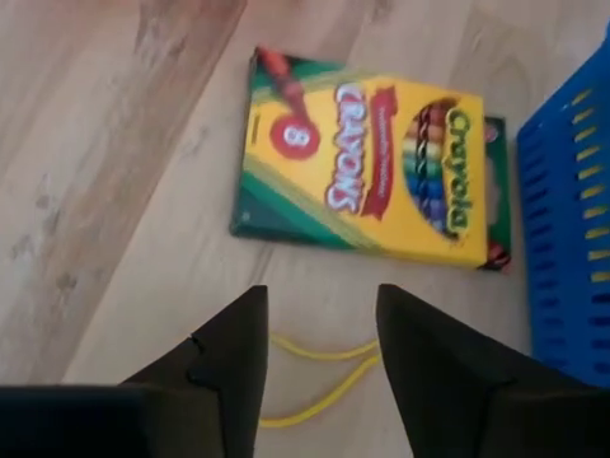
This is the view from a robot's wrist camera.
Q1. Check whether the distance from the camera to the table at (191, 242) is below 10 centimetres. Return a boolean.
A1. False

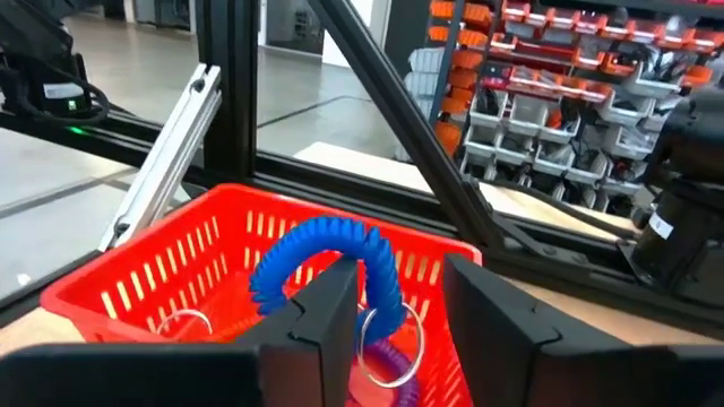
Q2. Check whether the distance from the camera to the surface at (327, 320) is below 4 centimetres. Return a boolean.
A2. False

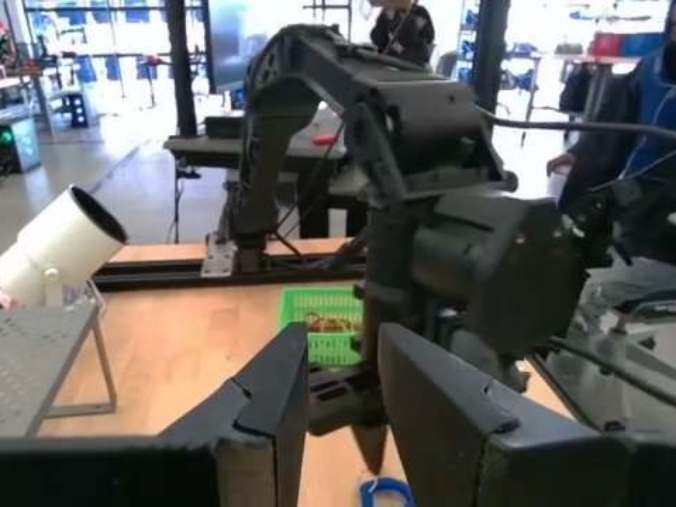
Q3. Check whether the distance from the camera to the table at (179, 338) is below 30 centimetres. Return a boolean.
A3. False

